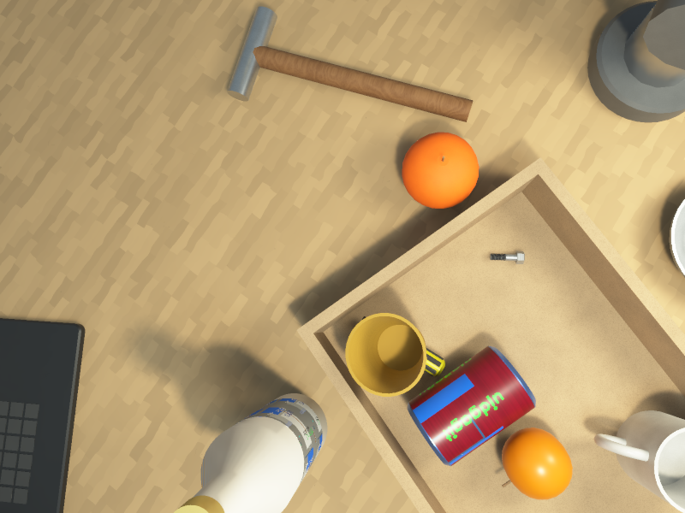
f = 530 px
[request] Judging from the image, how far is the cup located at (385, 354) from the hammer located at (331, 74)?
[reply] 32.6 cm
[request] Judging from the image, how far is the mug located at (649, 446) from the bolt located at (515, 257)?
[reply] 21.8 cm
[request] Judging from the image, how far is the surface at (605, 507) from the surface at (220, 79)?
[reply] 65.0 cm
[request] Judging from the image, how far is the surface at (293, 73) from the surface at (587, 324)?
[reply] 44.0 cm
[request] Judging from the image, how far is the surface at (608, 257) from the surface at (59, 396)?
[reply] 61.6 cm
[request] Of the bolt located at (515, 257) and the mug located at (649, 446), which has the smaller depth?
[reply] the mug
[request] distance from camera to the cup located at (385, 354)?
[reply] 57.1 cm
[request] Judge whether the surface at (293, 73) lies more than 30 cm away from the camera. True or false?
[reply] true
